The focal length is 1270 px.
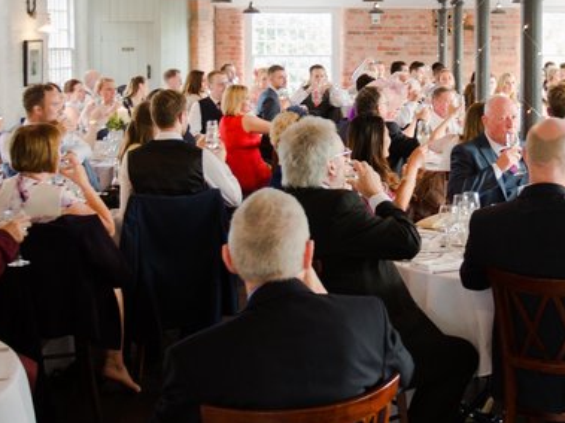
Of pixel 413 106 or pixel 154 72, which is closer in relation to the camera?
pixel 413 106

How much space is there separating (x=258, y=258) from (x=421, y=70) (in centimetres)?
1442

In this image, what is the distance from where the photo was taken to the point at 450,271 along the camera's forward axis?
16.8ft

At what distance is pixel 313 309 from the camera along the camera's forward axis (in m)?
2.96

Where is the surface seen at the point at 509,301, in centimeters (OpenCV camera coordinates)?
(78, 31, 434)

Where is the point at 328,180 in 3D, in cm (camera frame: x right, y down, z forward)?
(18, -12, 489)

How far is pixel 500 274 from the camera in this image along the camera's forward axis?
427 cm

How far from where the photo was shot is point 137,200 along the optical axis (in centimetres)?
646

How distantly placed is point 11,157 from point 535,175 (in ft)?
7.79

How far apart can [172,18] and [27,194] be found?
19.6 metres

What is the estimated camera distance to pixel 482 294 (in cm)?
491

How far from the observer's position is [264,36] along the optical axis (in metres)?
27.9

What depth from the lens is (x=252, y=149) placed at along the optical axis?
9083 millimetres

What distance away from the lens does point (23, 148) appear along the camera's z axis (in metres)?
5.54

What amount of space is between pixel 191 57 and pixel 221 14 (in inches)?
52.9

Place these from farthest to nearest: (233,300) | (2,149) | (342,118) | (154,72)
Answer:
(154,72)
(342,118)
(2,149)
(233,300)

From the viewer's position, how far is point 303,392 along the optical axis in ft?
9.51

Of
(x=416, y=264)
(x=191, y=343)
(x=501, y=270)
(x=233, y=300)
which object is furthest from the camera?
(x=233, y=300)

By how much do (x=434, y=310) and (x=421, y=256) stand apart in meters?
0.40

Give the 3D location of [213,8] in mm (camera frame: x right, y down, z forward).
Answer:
(-1393, -4208, 26716)

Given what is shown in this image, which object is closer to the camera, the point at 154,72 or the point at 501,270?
the point at 501,270

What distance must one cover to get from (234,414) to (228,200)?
166 inches

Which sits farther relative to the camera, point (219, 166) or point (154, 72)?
point (154, 72)
